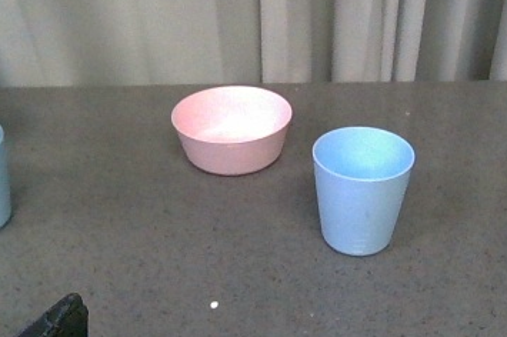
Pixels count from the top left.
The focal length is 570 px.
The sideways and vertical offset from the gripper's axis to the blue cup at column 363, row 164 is 6.6 cm to the right and 15.9 cm down.
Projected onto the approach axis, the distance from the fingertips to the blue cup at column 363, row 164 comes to 34.4 cm.
